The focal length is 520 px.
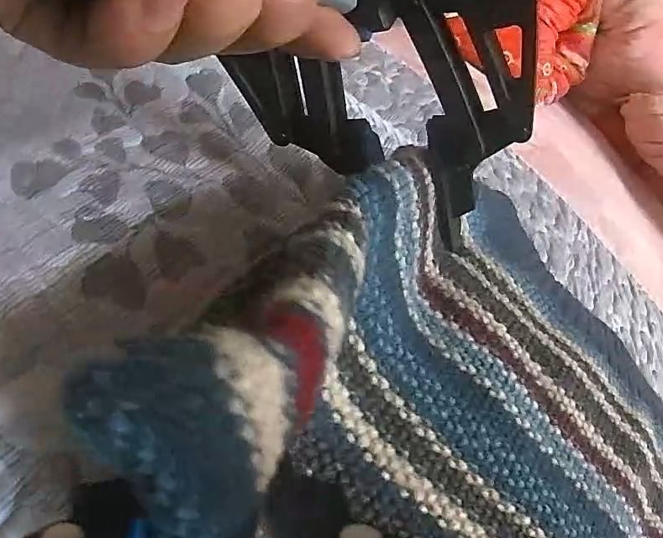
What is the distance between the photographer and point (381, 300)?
18.3 centimetres

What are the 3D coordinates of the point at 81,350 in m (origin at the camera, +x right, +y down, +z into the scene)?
(-0.071, 0.023, 0.134)

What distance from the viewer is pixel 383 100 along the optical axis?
35.4 centimetres

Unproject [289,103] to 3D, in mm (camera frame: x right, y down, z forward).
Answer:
(-11, -52, 157)

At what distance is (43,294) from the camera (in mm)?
138

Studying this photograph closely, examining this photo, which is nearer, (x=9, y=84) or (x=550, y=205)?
(x=9, y=84)

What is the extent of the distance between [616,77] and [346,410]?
2.624ft

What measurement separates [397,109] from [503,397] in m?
0.232

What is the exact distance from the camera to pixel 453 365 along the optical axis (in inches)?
7.40

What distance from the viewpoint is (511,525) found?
0.496 feet

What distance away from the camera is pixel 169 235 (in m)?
0.179

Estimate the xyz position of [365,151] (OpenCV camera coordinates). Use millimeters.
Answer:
(12, -38, 164)

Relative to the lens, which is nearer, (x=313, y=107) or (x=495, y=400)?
(x=313, y=107)

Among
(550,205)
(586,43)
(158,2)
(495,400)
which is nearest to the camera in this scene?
(158,2)

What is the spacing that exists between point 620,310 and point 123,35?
1.273ft

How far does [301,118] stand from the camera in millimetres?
158

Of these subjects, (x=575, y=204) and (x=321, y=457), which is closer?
(x=321, y=457)

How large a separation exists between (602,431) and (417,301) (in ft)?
0.375

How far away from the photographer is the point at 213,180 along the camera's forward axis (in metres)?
0.210

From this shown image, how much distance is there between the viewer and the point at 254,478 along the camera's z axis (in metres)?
0.094

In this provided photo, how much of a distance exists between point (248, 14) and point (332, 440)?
118 mm

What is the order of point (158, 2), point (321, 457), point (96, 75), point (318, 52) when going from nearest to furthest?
point (158, 2) < point (318, 52) < point (321, 457) < point (96, 75)

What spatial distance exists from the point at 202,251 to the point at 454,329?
0.103m
